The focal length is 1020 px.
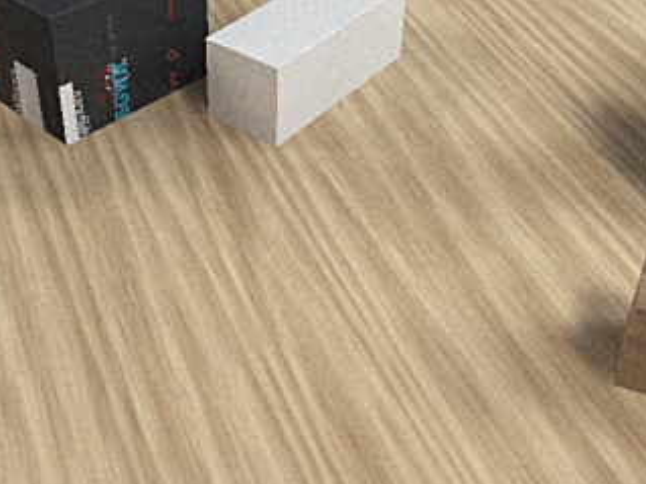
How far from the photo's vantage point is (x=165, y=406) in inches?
12.95

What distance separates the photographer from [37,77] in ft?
1.37

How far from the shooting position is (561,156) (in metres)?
0.44

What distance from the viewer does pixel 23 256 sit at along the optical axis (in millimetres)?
379

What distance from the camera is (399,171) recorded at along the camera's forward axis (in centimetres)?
42.5
